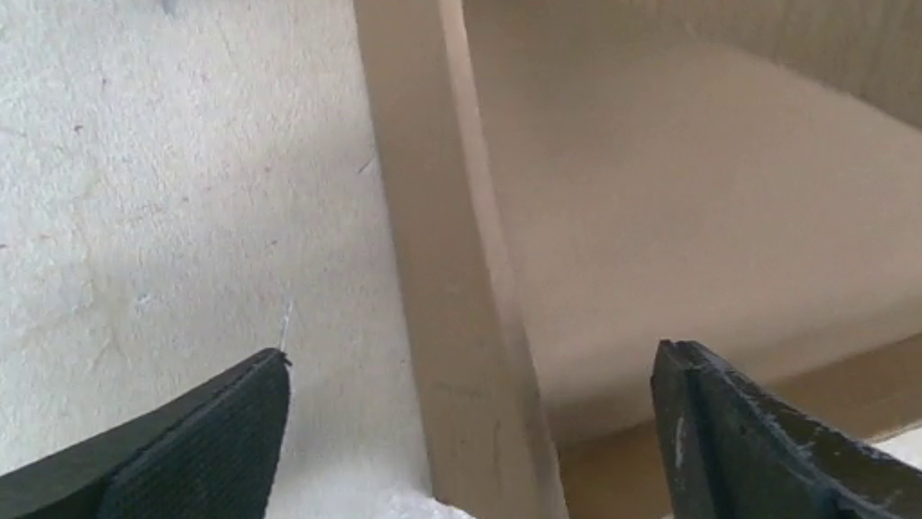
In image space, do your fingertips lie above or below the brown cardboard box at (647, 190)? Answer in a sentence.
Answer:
In the frame, the fingertips are below the brown cardboard box at (647, 190).
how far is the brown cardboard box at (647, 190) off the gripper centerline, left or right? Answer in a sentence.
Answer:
To be in line with the brown cardboard box at (647, 190), the fingertips should slide 4.7 cm to the right.
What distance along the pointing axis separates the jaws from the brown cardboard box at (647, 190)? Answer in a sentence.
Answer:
Counting only the direction the gripper points, the brown cardboard box at (647, 190) is ahead of the jaw tips by 9.1 cm.
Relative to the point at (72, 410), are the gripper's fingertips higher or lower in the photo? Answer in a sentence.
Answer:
In the photo, the gripper's fingertips appear higher than the point at (72, 410).
